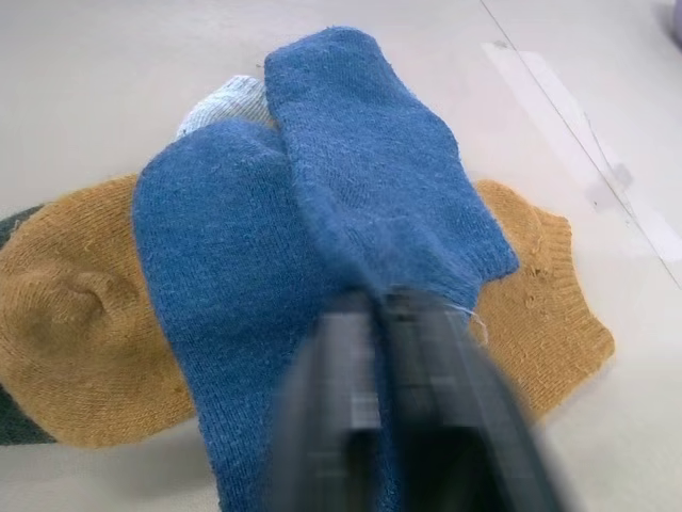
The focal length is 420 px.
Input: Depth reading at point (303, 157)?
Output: 11.9 centimeters
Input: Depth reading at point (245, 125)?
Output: 12.4 centimeters
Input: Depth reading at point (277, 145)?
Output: 12.5 centimeters
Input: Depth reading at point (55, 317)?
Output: 9.8 centimeters
